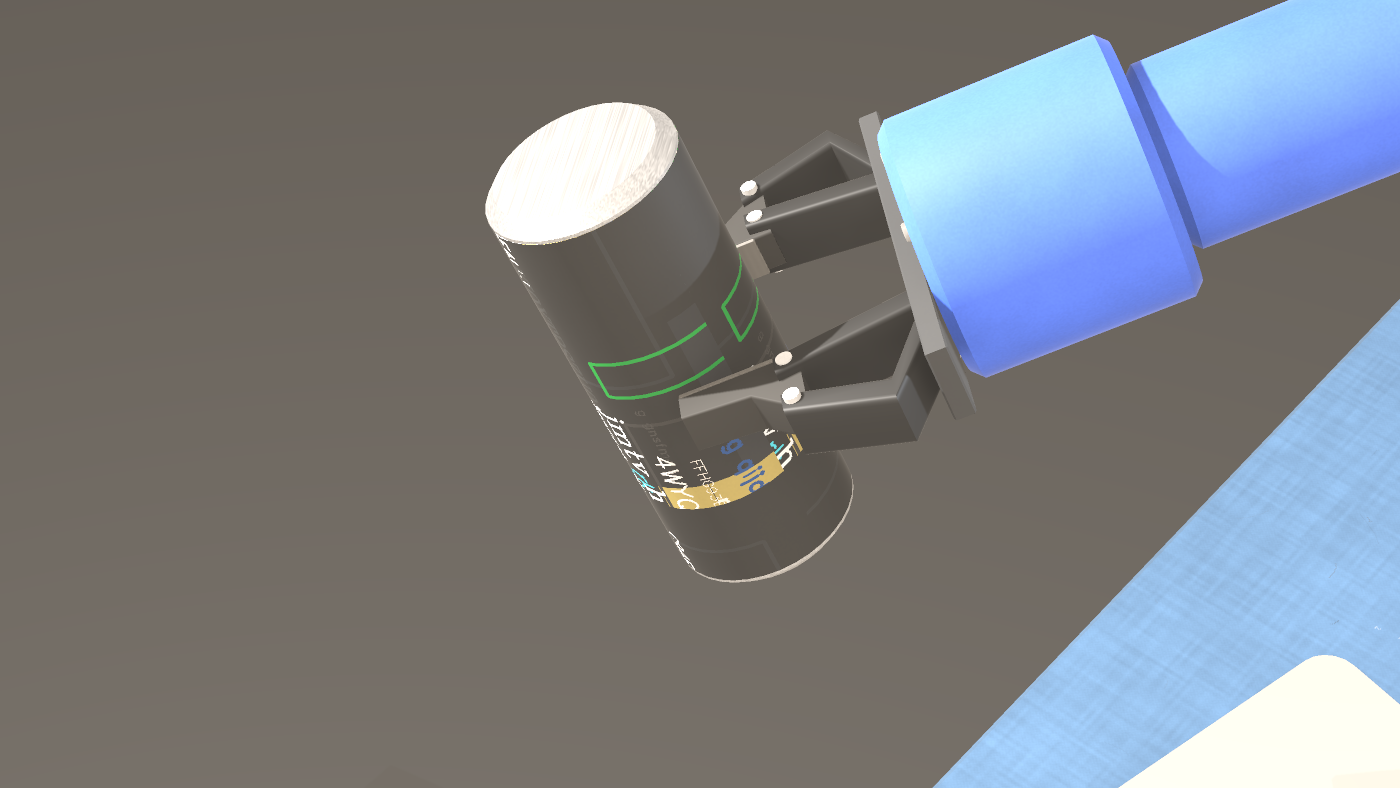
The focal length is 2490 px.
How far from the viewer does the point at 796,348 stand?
631 mm

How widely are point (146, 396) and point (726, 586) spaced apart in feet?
1.658

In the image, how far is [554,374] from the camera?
1996 millimetres

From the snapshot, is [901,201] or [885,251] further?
[885,251]

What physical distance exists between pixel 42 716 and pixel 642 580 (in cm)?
44.1

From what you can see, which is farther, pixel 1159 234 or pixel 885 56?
pixel 885 56

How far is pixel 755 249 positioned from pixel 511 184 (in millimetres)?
82

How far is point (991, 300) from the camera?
62.1 centimetres

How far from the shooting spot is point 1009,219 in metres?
0.615

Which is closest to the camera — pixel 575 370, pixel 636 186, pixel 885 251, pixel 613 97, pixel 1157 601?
pixel 636 186

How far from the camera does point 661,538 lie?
1.874 metres

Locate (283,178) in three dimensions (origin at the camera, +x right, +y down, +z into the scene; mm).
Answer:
(-362, -187, 2170)

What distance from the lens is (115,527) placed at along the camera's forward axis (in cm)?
189.7

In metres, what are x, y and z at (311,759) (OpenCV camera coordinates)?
(-0.271, 0.255, 1.743)

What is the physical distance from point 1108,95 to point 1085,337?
6.6 centimetres

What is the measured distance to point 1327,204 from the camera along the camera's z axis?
83.11 inches

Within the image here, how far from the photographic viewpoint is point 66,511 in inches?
75.16

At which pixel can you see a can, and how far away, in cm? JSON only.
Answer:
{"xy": [662, 332], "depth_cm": 63.0}
